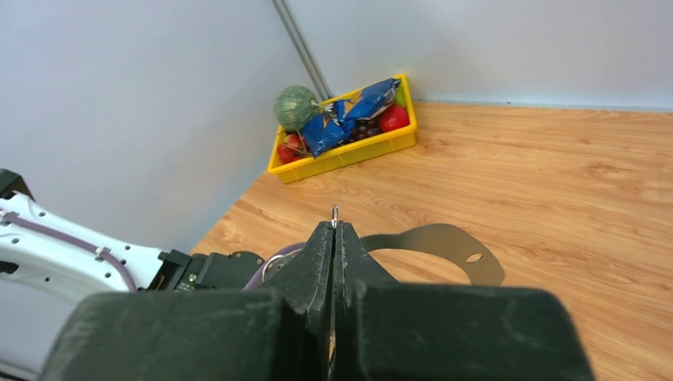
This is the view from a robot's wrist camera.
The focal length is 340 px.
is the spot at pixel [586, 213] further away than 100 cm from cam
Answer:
No.
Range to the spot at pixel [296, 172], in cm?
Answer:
84.1 cm.
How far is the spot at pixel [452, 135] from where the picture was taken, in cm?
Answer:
75.1 cm.
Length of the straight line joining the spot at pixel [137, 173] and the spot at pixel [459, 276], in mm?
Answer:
712 mm.
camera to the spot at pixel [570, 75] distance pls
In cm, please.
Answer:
64.7 cm.
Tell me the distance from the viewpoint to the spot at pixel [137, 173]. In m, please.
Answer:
0.776 m.
